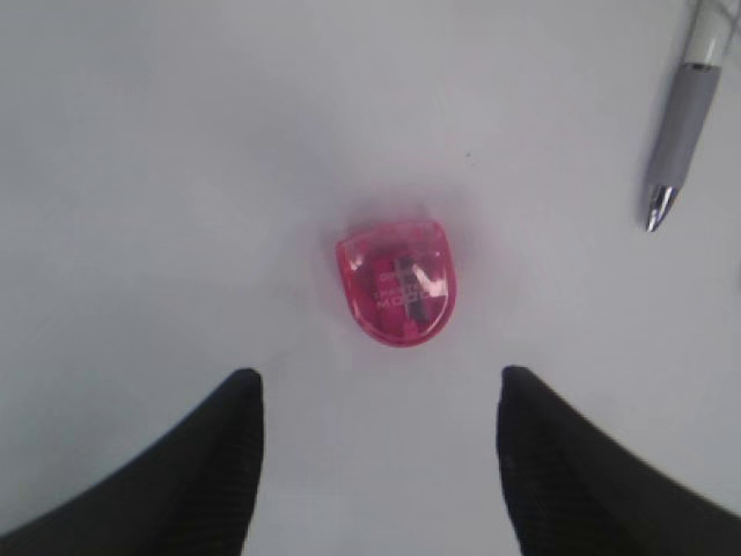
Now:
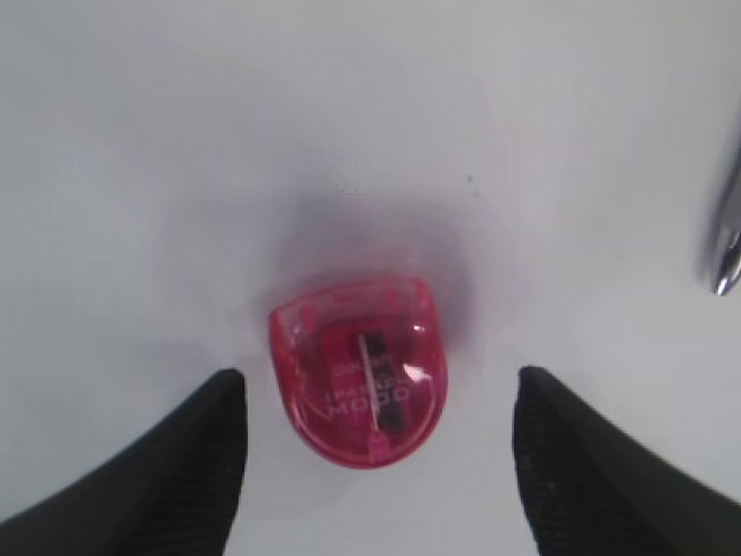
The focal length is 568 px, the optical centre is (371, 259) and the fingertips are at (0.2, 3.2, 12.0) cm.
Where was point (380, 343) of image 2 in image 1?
[409, 260]
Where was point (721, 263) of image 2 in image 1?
[649, 210]
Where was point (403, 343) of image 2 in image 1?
[425, 261]
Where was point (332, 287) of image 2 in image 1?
[377, 226]
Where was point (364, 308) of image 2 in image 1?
[398, 239]
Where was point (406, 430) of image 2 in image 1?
[429, 320]
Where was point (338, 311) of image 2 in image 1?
[381, 240]
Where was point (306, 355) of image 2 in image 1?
[361, 269]
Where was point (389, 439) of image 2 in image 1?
[417, 326]
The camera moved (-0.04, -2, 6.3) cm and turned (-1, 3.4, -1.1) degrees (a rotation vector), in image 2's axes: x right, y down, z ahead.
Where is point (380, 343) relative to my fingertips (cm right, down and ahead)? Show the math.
Match in image 1: (409, 260)
Lens distortion: small
Corrected for the turn = (409, 260) rotated by (1, -3.4, 1.1) degrees = (375, 250)
Parallax in y = 250 - 343 = -93 px
Pixels from centre = 250 - 259 = -9 px
Depth = (focal length · move down - pixels from centre · move ahead) / parallax = (568 · (-2) - (-9) · 6.3) / (-93) = (-1136 - (-56.7)) / (-93) = -1079.3 / (-93) = 11.6 cm
Right of the camera = (x - centre x) · depth / focal length = (380 - 371) · 11.6 / 568 = 0.2 cm
Down from the camera = (y - centre y) · depth / focal length = (343 - 259) · 11.6 / 568 = 1.7 cm
Offset = (right, down, depth) - fingertips = (0.2, 1.7, 11.6) - (0.2, 3.2, 12.0) = (0.0, -1.5, -0.4) cm
Would the fingertips close on that exact spot? maybe
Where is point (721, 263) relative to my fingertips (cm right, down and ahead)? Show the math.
Match in image 1: (649, 210)
Lens distortion: small
Corrected for the turn = (649, 210) rotated by (1, -3.4, 1.1) degrees = (610, 206)
Parallax in x = 610 - 721 = -111 px
Pixels from centre = 610 - 371 = 239 px
Depth = (focal length · move right - pixels from centre · move ahead) / parallax = (568 · (-0.04) - 239 · 6.3) / (-111) = (-22.72 - 1505.7) / (-111) = -1528.42 / (-111) = 13.8 cm
Right of the camera = (x - centre x) · depth / focal length = (721 - 371) · 13.8 / 568 = 8.5 cm
Down from the camera = (y - centre y) · depth / focal length = (263 - 259) · 13.8 / 568 = 0.1 cm
Offset = (right, down, depth) - fingertips = (8.5, 0.1, 13.8) - (0.2, 3.2, 12.0) = (8.3, -3.1, 1.8) cm
Would the fingertips close on that exact spot? no
